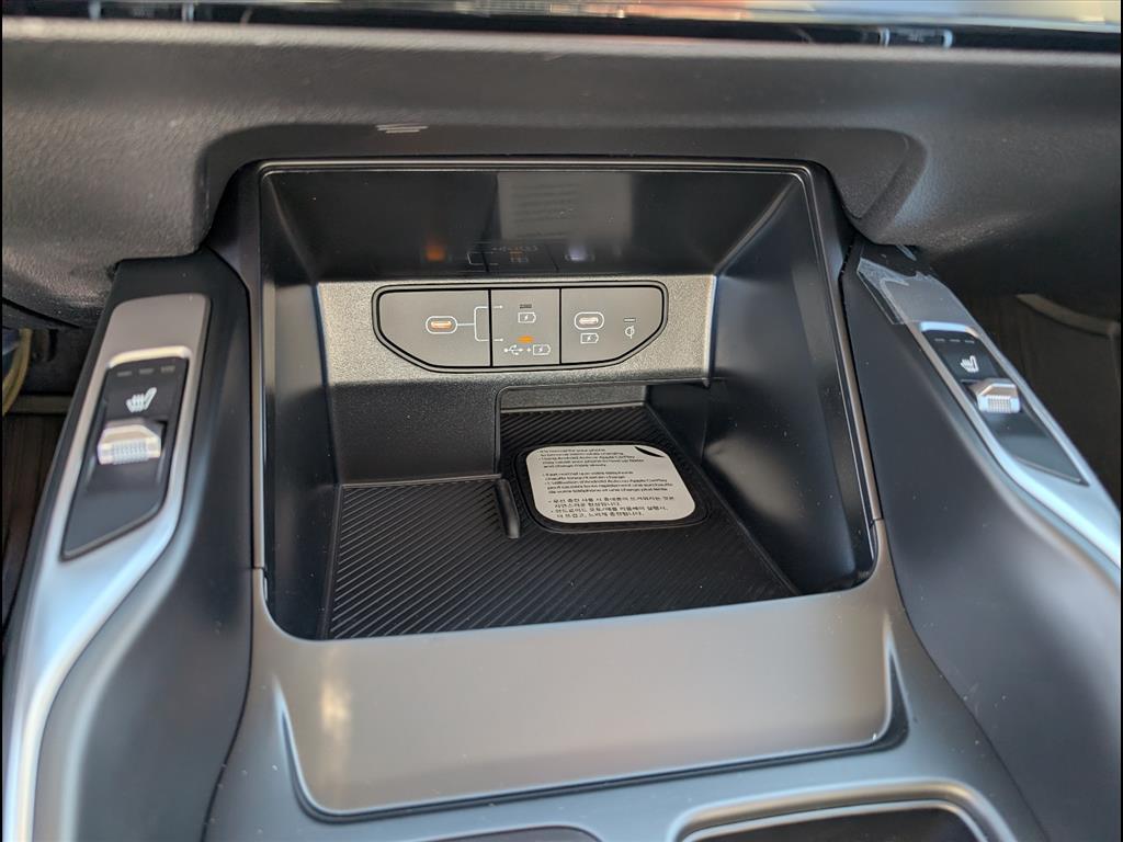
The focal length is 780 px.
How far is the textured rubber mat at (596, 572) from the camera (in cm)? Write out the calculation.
Opposite edges: (326, 631), (791, 589)
Real size ≈ 21.7 cm
Size in pixels = sqrt((791 - 326)^2 + (631 - 589)^2) = 467 px
Distance from the camera = focal length * real size / size in pixels = 780 * 21.7 / 467 = 36.2 cm
